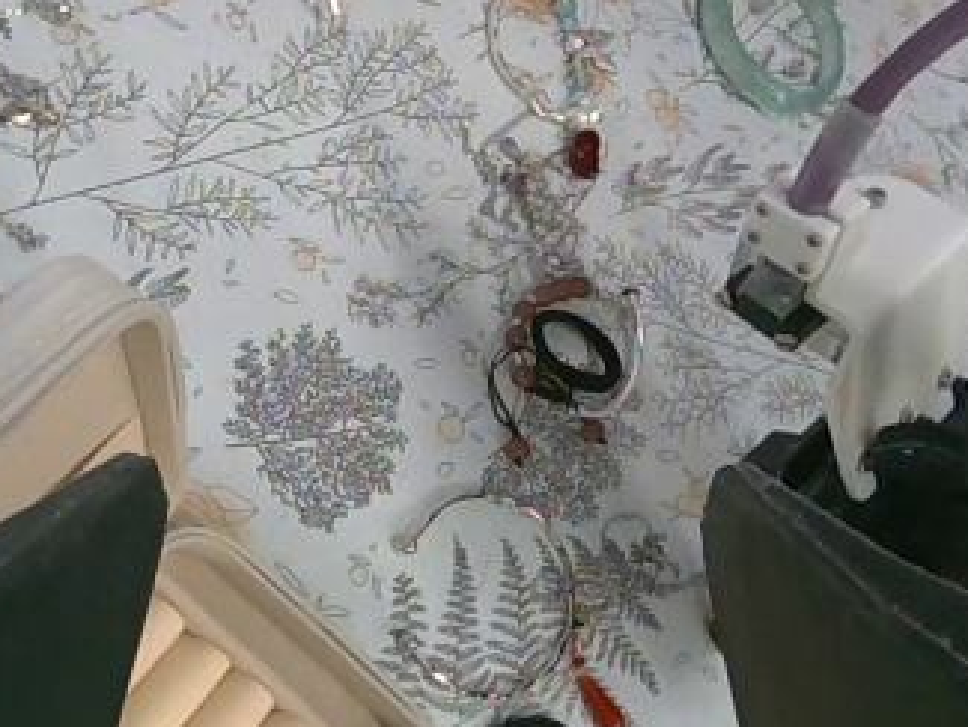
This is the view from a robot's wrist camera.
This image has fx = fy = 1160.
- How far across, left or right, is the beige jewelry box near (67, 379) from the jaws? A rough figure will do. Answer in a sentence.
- The horizontal offset in the image from the tool tip to the beige jewelry box is 0.07 meters left.
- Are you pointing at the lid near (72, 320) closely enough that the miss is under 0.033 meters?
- No
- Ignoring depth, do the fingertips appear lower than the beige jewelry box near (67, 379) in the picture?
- Yes.
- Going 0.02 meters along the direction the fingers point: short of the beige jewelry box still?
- Yes
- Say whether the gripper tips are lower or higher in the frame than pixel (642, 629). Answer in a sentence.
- In the frame, the gripper tips appear higher than pixel (642, 629).
